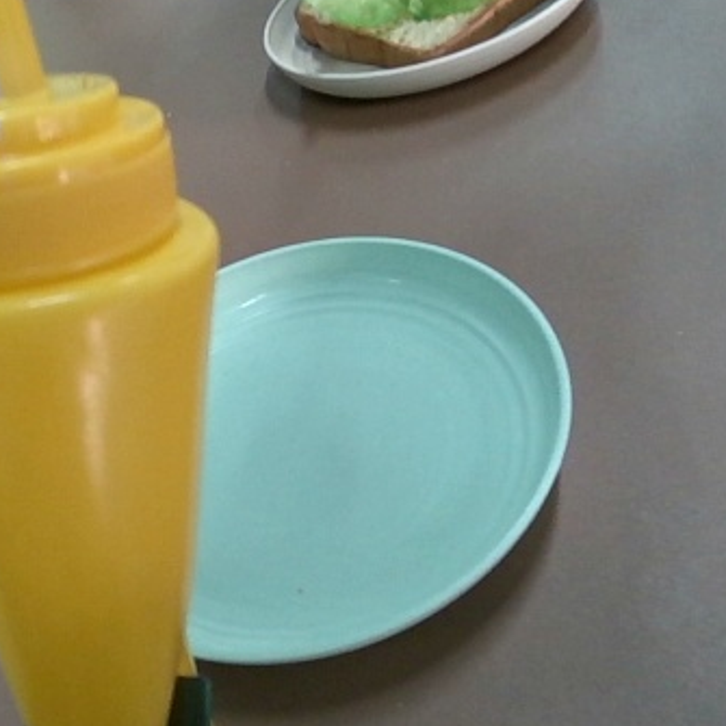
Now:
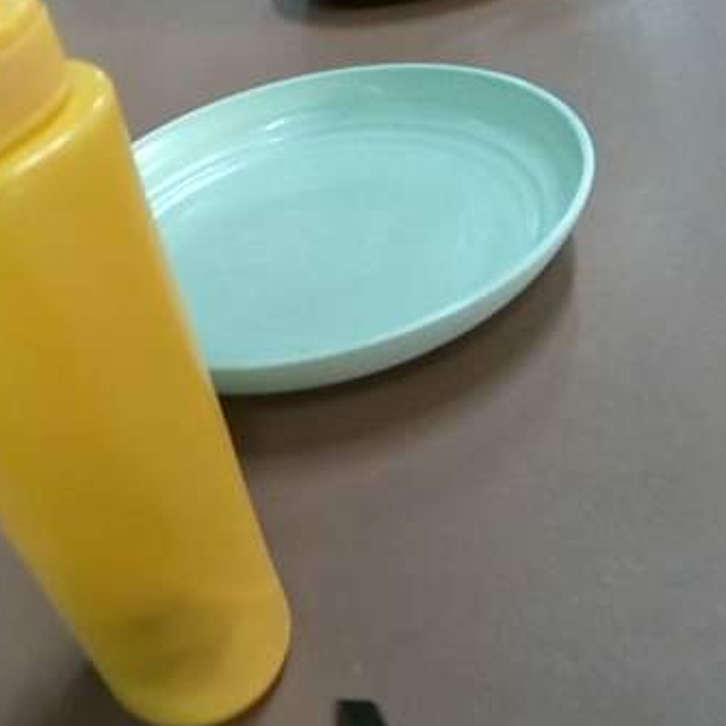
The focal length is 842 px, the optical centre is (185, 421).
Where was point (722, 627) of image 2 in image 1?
out of view
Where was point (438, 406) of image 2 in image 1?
[425, 669]
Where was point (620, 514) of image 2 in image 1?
out of view
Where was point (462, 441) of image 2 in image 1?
[446, 715]
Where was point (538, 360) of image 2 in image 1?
[519, 618]
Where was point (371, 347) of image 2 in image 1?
[355, 647]
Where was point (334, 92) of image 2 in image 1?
[323, 260]
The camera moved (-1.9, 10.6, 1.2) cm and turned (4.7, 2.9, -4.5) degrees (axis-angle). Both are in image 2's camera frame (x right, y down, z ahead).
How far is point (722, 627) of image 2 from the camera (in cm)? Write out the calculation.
In image 1: out of view, so can't triangulate
Depth by eye ≈ 17.3 cm
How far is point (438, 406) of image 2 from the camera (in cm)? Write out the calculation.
In image 1: (425, 669)
Lens distortion: small
Without the rotation = (425, 669) rotated by (-4.7, -2.9, 4.5) degrees = (363, 759)
Disparity in y = 759 − 406 = 353 px
Pixels from centre = 759 − 421 = 338 px
Depth = (focal length × move down − pixels from centre × move ahead) / disparity = (842 × 10.6 − 338 × 1.2) / 353 = (8925.2 − 405.6) / 353 = 8519.6 / 353 = 24.1 cm
